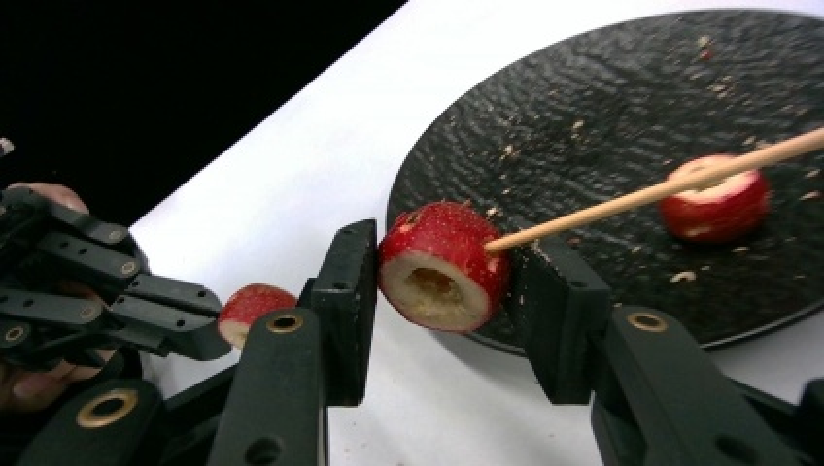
| grip width for the red fruit slice near (x=442, y=278) | 0.029 meters |
| more distant: the red fruit slice near (x=442, y=278) or the plate | The plate |
